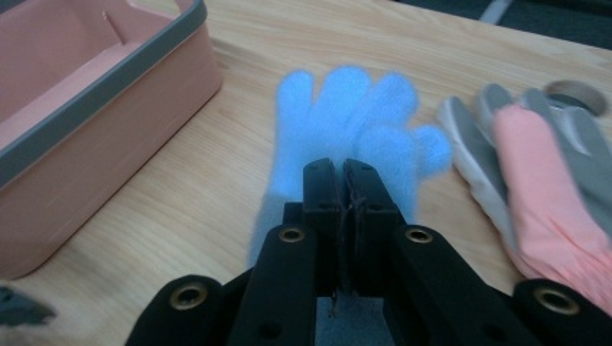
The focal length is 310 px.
From the look of it, the point at x=189, y=182 is 26.1 cm from the camera.
Along the camera's viewing axis, the point at x=387, y=42 is 34.5 cm out.
Checking the point at x=403, y=293 against the point at x=81, y=293, the farther from the camera turns out to be the point at x=81, y=293.
The z-distance from the camera to the point at x=469, y=258 is 20.8 cm.
From where the picture was taken, the point at x=28, y=224 is about 20.5 cm away.
The depth at the point at x=293, y=59 is 33.9 cm.
